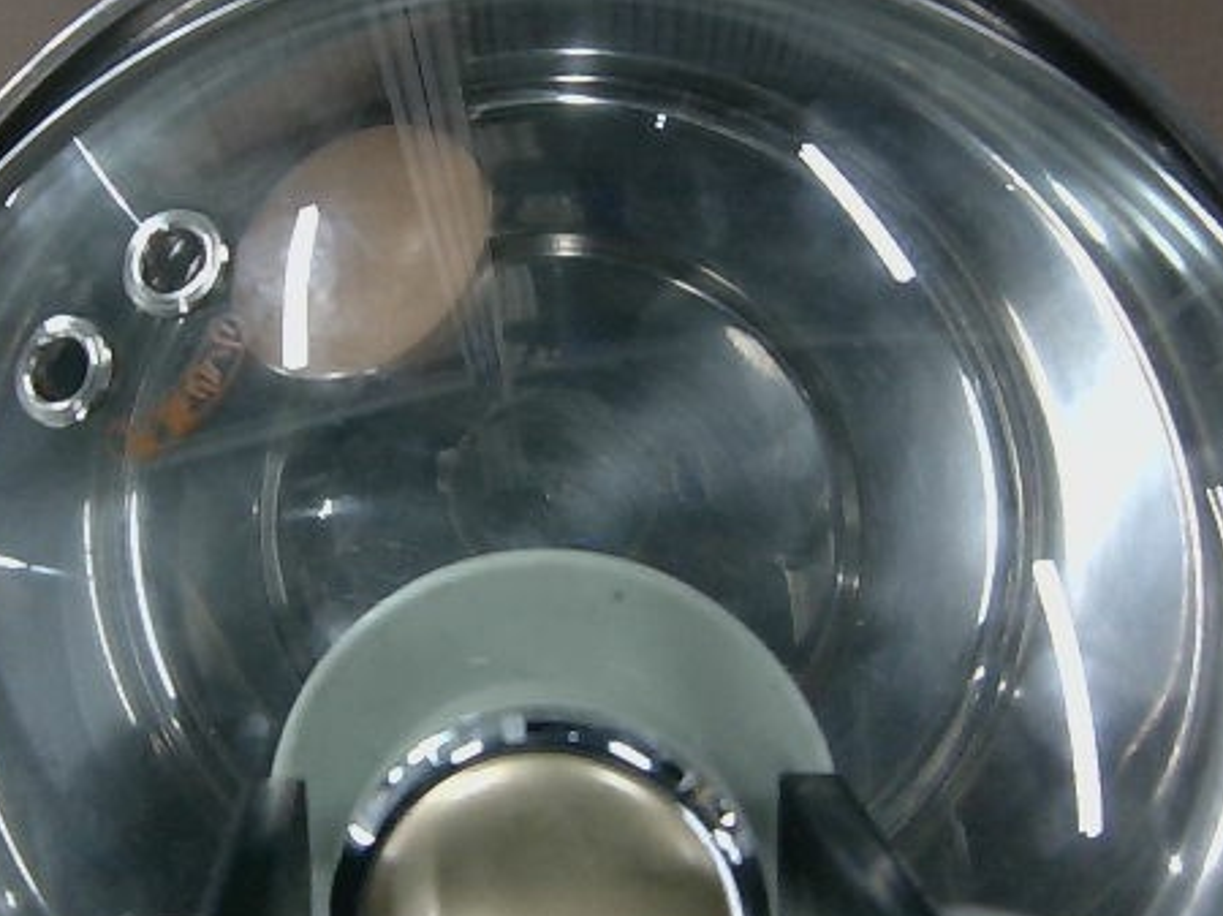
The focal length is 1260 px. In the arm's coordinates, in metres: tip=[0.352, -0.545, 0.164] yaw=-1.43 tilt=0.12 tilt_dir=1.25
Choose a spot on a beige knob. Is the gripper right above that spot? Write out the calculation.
Beige knob: at (550, 887)
Spot straight below the gripper: (541, 849)
Error right in the picture ≈ 0.002 m
Error up in the picture ≈ 0.007 m, ignoring height (the point only appears below the landing spot because of the viewpoint)
Picture right, in the arm's axes = (cos(yaw), sin(yaw)) = (cos(-1.43), sin(-1.43)) = (0.140, -0.990)
Picture up, in the arm's axes = (-sin(yaw), cos(yaw)) = (0.990, 0.140)
Move = error right · picture right + error up · picture up = 0.002 · (0.140, -0.990) + 0.007 · (0.990, 0.140) = (0.007, -0.001) m
Target = tip + move = (0.352, -0.545) + (0.007, -0.001) = (0.359, -0.546) m
Length of the move = √(0.007² + (-0.001)²) = 0.007 m
Lined up (within 0.02 m)? 0.007 < 0.02, so yes
